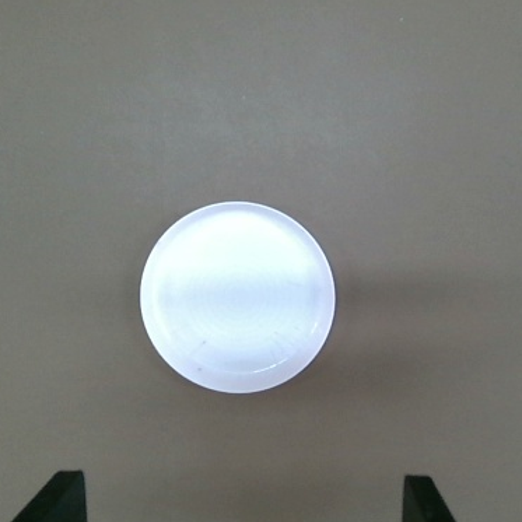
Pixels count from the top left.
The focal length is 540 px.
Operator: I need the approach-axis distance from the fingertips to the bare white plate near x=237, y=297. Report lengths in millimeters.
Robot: 364 mm
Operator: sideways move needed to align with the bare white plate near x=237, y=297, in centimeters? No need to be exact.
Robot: left 3 cm
